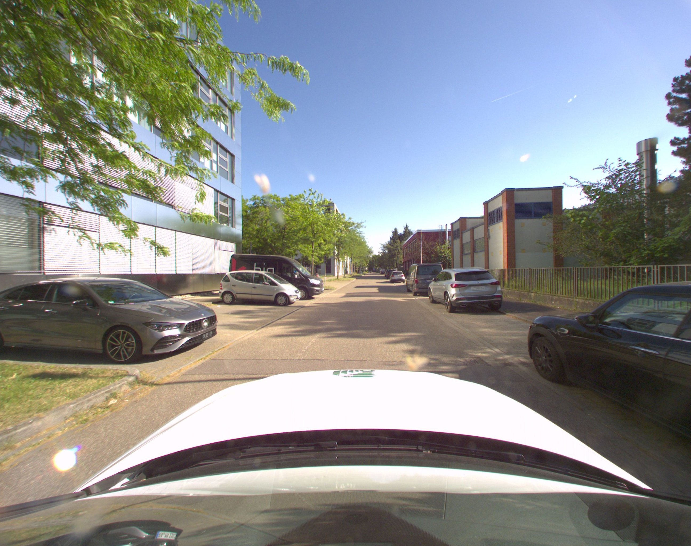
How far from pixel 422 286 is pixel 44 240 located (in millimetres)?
15699

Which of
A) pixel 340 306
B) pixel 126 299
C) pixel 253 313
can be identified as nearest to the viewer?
pixel 126 299

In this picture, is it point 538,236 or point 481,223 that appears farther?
point 481,223

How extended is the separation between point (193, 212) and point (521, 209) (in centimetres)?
1746

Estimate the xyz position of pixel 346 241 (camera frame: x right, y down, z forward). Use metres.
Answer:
(-0.53, -4.34, 37.62)

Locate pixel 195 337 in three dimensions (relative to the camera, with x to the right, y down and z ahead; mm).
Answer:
(-3176, 1335, 5301)

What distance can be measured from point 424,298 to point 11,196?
15495mm

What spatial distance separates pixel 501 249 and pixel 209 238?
61.7 ft

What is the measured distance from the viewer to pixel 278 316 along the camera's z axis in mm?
9147

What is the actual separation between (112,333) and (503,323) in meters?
8.93

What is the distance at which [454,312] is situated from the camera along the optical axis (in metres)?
9.34

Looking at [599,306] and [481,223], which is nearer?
[599,306]

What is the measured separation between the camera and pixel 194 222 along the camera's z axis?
5.91 metres

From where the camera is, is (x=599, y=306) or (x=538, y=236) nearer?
(x=599, y=306)

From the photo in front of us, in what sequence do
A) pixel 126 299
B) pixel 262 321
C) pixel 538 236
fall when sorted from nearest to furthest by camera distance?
pixel 126 299 < pixel 262 321 < pixel 538 236

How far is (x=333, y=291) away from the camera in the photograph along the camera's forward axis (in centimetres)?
1904

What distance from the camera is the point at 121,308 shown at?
15.4ft

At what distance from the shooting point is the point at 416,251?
44.9m

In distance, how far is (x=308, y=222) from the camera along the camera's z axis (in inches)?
902

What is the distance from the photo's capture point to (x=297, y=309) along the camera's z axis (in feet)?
35.2

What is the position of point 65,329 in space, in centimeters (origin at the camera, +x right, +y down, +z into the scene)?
(-511, 102, 465)

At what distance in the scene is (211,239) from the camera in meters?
16.5

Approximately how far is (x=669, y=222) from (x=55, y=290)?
1758cm
